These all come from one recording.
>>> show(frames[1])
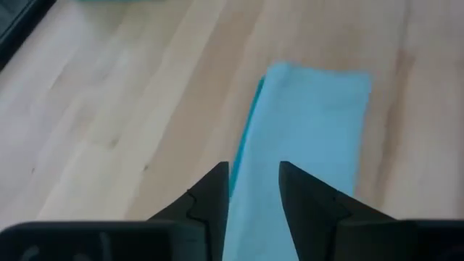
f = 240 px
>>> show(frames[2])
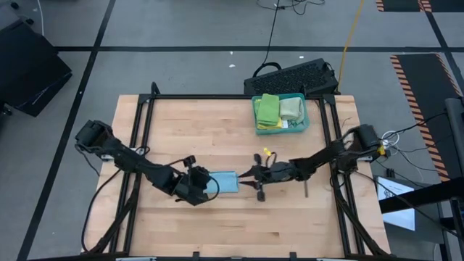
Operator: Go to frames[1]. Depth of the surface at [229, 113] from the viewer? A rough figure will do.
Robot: About 22 cm
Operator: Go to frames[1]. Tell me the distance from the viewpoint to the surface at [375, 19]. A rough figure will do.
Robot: About 23 cm
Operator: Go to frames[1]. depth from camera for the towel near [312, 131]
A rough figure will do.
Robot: About 20 cm
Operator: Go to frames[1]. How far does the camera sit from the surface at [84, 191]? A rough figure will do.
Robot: About 23 cm
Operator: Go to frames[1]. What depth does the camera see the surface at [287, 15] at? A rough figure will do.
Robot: About 25 cm
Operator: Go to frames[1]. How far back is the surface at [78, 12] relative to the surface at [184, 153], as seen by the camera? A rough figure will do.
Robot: About 13 cm
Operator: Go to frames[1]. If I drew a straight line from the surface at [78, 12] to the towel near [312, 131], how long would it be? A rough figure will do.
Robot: About 38 cm
